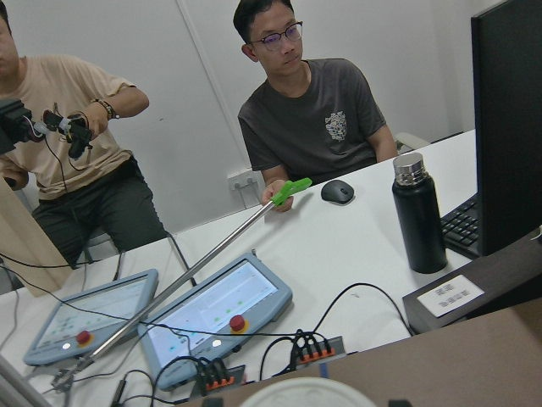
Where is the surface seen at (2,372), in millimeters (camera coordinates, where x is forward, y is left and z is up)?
(471, 327, -207)

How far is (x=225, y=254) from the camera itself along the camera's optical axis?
1026mm

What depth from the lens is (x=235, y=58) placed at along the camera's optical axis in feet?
7.058

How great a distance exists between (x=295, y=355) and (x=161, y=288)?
1.610ft

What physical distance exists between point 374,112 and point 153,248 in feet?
2.769

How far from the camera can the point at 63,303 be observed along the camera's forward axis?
3.503ft

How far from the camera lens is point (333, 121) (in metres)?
1.321

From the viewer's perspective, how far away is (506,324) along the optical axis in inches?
18.39

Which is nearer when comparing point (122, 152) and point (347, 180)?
point (347, 180)

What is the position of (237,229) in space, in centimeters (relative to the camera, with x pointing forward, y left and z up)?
(97.8, 8.5, -6.8)

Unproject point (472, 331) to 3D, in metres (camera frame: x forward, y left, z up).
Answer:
(0.480, -0.248, -0.159)

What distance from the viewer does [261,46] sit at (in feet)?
3.828

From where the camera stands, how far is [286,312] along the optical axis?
2.535ft

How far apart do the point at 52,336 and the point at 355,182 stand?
0.865 m

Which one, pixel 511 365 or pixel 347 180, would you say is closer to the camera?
pixel 511 365

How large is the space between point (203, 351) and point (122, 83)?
1052mm

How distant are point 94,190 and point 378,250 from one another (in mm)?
1099

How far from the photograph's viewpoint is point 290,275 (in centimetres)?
85.6

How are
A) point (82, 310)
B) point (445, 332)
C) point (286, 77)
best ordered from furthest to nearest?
point (286, 77), point (82, 310), point (445, 332)

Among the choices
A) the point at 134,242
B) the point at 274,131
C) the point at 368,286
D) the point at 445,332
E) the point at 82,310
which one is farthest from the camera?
the point at 134,242

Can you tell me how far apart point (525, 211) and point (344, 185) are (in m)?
0.558

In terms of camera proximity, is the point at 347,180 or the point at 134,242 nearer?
the point at 347,180

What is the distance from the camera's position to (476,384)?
1.411 feet
